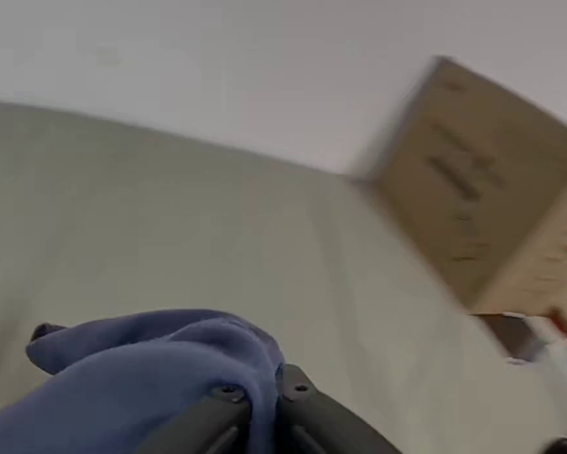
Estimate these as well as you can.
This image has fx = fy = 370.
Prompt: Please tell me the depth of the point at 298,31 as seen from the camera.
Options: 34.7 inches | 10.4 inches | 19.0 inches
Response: 34.7 inches

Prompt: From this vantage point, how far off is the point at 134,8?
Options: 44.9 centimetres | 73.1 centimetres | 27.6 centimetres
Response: 73.1 centimetres

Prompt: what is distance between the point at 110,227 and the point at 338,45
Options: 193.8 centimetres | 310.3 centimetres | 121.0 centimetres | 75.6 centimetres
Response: 75.6 centimetres

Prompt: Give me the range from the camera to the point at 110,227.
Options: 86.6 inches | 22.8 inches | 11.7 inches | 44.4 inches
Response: 22.8 inches

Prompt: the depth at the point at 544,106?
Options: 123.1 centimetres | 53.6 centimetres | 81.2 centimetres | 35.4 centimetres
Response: 123.1 centimetres

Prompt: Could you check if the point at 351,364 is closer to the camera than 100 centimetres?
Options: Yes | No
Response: Yes

